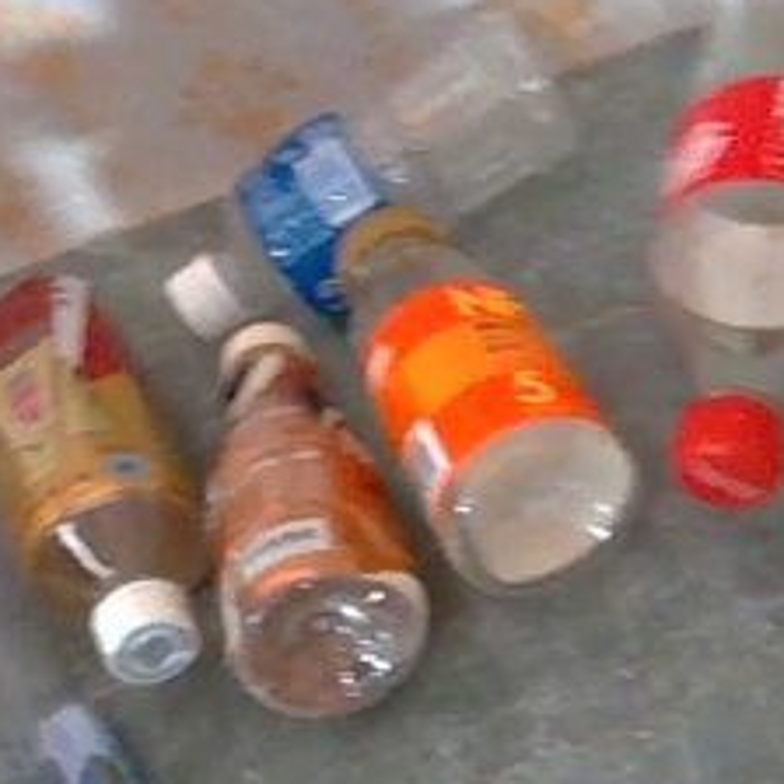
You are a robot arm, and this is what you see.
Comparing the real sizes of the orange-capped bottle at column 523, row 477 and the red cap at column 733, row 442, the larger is the orange-capped bottle.
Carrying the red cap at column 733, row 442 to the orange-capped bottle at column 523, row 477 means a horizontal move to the left in the frame.
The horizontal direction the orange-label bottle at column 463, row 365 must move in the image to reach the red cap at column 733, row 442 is right.
